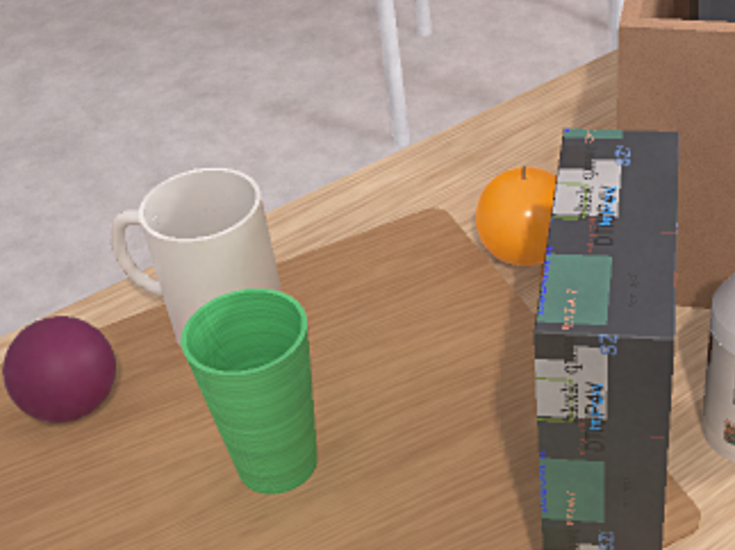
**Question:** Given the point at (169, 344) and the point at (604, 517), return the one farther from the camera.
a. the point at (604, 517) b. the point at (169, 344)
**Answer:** b

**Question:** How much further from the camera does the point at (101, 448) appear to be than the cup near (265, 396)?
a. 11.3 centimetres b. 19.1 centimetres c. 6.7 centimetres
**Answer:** a

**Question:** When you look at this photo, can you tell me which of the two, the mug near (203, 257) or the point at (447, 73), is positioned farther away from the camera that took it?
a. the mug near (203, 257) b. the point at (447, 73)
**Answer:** b

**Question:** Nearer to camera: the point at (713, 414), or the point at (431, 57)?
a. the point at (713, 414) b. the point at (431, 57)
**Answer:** a

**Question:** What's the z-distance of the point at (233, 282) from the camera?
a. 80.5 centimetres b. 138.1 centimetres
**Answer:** a

